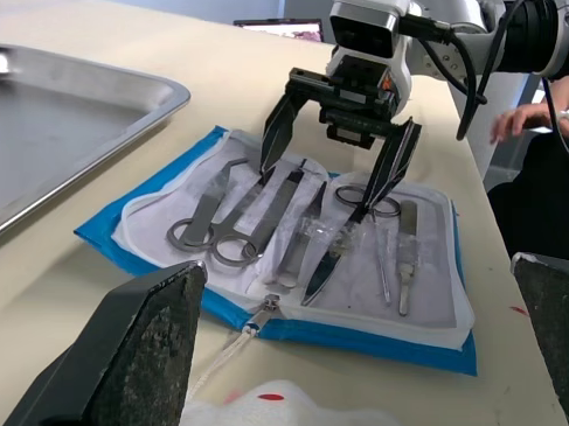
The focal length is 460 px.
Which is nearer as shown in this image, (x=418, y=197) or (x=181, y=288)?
(x=181, y=288)

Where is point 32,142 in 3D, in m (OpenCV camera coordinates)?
(-0.175, -0.048, 0.331)

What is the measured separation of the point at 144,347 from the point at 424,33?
270mm

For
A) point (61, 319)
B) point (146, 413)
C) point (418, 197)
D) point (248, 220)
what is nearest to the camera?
point (146, 413)

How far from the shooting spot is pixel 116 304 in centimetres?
7.3

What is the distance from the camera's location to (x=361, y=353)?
191 mm

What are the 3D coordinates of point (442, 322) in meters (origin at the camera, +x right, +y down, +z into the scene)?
(0.075, 0.052, 0.212)

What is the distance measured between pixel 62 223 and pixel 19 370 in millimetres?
95

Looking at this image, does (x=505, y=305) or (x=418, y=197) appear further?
(x=418, y=197)

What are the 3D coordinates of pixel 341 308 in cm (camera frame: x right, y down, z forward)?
(2.7, 4.5, 21.5)

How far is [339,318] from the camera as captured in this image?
0.199m

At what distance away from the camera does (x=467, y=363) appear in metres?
0.186

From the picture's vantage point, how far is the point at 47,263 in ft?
0.727

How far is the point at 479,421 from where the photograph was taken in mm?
171

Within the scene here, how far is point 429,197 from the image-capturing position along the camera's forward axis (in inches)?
12.58

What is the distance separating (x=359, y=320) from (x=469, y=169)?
8.97 inches

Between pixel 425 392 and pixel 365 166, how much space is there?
206 millimetres

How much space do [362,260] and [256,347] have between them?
0.083 metres

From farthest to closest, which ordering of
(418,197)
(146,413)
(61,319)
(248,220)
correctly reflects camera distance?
(418,197)
(248,220)
(61,319)
(146,413)

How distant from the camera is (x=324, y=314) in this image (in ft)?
0.665

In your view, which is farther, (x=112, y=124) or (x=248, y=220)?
(x=112, y=124)

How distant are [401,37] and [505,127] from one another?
39.0 centimetres

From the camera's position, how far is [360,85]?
0.316 metres
